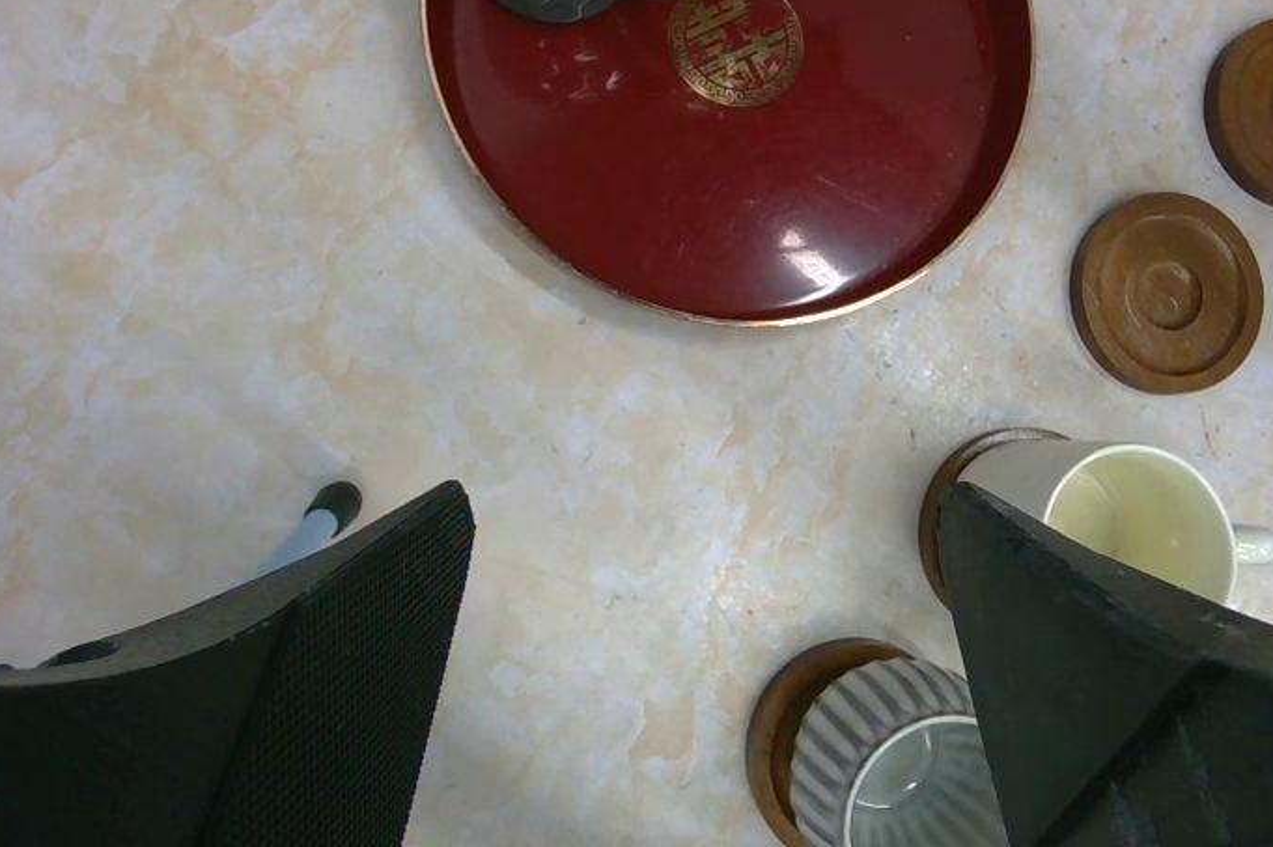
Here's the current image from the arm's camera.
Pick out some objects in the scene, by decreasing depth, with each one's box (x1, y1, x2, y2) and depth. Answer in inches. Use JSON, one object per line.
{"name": "round wooden coaster", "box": [1070, 194, 1264, 394], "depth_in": 17.1}
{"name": "round wooden coaster", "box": [745, 638, 911, 847], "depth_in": 15.1}
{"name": "gray striped cup", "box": [790, 659, 1008, 847], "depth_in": 15.0}

